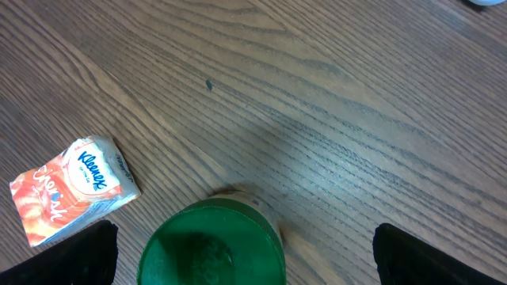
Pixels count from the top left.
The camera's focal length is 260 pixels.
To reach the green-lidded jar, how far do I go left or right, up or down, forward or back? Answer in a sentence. To land the fingertips on the green-lidded jar, translate the gripper 0.016 metres to the left, 0.016 metres down and 0.010 metres forward.
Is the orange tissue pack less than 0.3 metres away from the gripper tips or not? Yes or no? Yes
